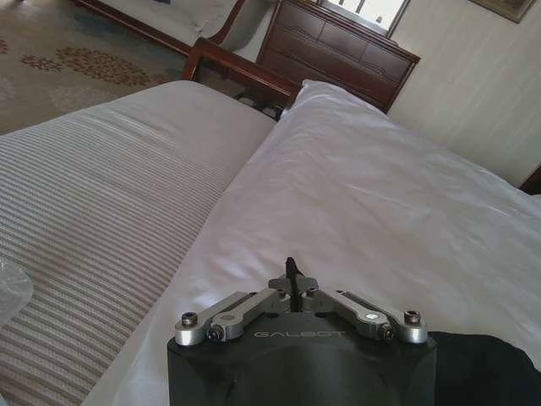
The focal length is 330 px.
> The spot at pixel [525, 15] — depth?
261.0 centimetres.
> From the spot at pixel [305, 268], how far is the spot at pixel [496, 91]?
Straight line: 333.8 centimetres.
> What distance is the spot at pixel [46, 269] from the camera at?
I'd estimate 43.3 centimetres.
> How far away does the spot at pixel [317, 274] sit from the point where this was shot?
Roughly 36.2 centimetres.
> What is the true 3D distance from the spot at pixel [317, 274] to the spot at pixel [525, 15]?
Best guess: 335.7 centimetres.
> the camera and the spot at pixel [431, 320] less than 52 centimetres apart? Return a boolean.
true
